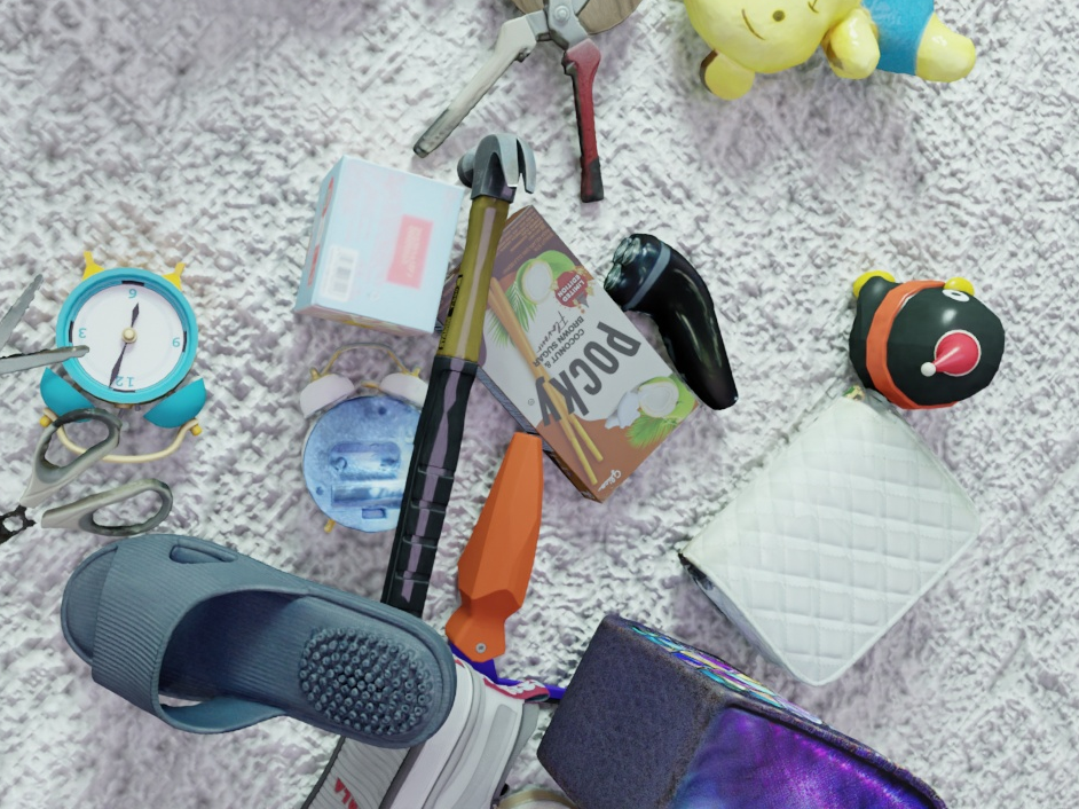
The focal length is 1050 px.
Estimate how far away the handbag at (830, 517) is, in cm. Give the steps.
Edges: (923, 441), (737, 628)
Physical size across the line of sight ~ 19.4 cm
Size in the image = sqrt((923 - 737)**2 + (628 - 441)**2) = 264 px
Distance = focal length * physical size / size in the image = 1050 * 19.4 / 264 = 77.2 cm
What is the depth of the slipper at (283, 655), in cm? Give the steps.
Edges: (66, 585), (446, 720)
Physical size across the line of sight ~ 23.0 cm
Size in the image = sqrt((446 - 66)**2 + (720 - 585)**2) = 403 px
Distance = focal length * physical size / size in the image = 1050 * 23.0 / 403 = 59.9 cm
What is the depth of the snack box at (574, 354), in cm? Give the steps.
Edges: (503, 229), (676, 429)
Physical size across the line of sight ~ 18.4 cm
Size in the image = sqrt((676 - 503)**2 + (429 - 229)**2) = 264 px
Distance = focal length * physical size / size in the image = 1050 * 18.4 / 264 = 73.2 cm
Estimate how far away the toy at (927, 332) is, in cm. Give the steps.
Edges: (849, 340), (1005, 340)
Physical size across the line of sight ~ 11.3 cm
Size in the image = 1005 - 849 = 156 px
Distance = focal length * physical size / size in the image = 1050 * 11.3 / 156 = 76.1 cm
